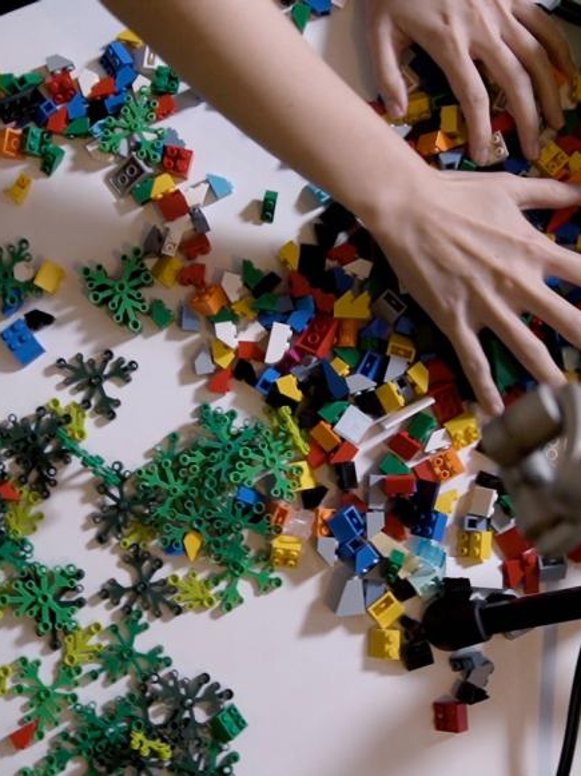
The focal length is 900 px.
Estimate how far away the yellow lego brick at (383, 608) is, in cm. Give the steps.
Opposite edges: (375, 624), (400, 601)
True span ~ 2.5 cm
Span in pixels = sqrt((400 - 375)**2 + (624 - 601)**2) = 34 px
Depth = focal length * true span / span in pixels = 900 * 2.5 / 34 = 66.2 cm
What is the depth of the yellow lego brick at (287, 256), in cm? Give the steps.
Opposite edges: (290, 240), (290, 272)
True span ~ 2.5 cm
Span in pixels = 272 - 240 = 32 px
Depth = focal length * true span / span in pixels = 900 * 2.5 / 32 = 70.3 cm
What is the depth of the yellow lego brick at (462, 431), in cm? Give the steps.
Opposite edges: (446, 435), (478, 422)
True span ~ 2.7 cm
Span in pixels = sqrt((478 - 446)**2 + (435 - 422)**2) = 35 px
Depth = focal length * true span / span in pixels = 900 * 2.7 / 35 = 69.4 cm
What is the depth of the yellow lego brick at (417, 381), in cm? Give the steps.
Opposite edges: (418, 361), (418, 396)
True span ~ 2.7 cm
Span in pixels = 396 - 361 = 35 px
Depth = focal length * true span / span in pixels = 900 * 2.7 / 35 = 69.4 cm
